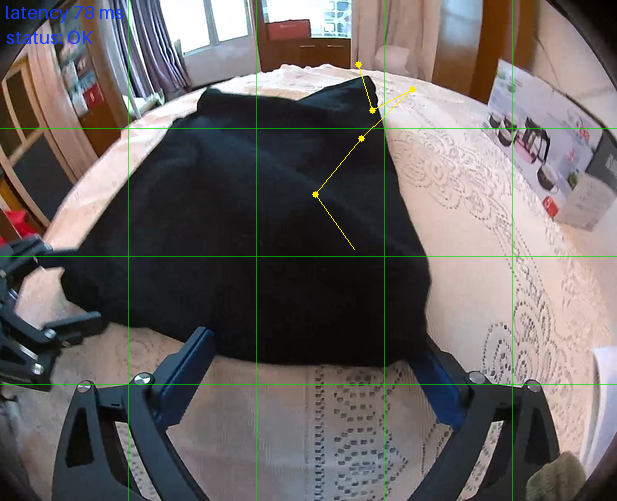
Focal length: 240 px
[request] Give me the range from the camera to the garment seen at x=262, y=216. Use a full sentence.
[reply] The z-distance from the camera to the garment seen at x=262, y=216 is 4.7 in.
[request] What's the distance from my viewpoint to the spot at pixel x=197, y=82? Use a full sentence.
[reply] Relative to the camera, the spot at pixel x=197, y=82 sits at a depth of 110.6 in.
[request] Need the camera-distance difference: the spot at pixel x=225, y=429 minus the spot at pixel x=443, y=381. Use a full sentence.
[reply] The front-to-back separation from the spot at pixel x=443, y=381 back to the spot at pixel x=225, y=429 is 0.8 in.
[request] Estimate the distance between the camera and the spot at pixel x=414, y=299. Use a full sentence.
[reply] From where the picture was taken, the spot at pixel x=414, y=299 is about 3.7 in away.
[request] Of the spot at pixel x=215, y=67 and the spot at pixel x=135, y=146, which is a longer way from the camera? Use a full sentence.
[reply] Of the spot at pixel x=215, y=67 and the spot at pixel x=135, y=146, the one farther from the camera is the spot at pixel x=215, y=67.
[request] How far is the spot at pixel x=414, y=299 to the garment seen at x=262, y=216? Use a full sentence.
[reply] The actual distance between the spot at pixel x=414, y=299 and the garment seen at x=262, y=216 is close to 3.3 in.
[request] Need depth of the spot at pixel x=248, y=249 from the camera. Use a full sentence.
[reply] In camera coordinates, the spot at pixel x=248, y=249 has a depth of 4.9 in.
